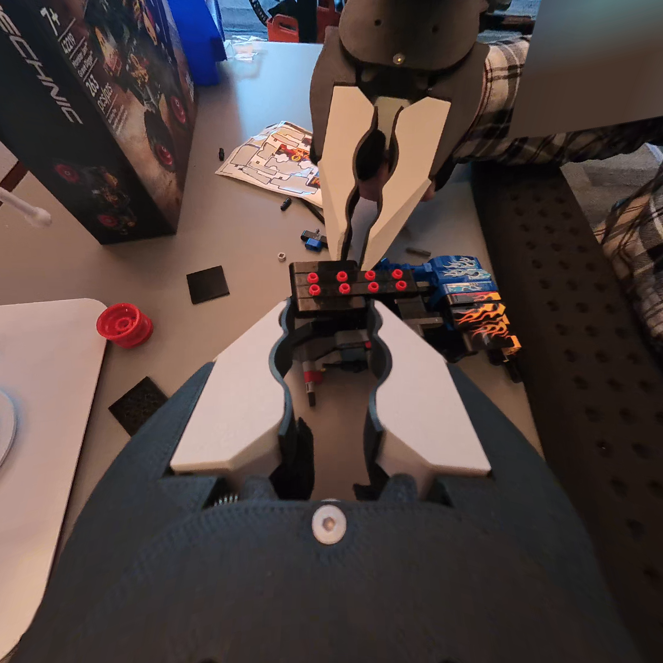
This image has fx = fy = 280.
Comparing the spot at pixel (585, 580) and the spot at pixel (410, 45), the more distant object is the spot at pixel (410, 45).
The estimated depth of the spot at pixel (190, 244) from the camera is 27 centimeters.
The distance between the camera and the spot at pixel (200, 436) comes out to 7 centimeters.
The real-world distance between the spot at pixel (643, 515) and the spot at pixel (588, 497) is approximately 3 centimeters.
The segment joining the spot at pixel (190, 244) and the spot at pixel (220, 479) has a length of 27 centimeters.
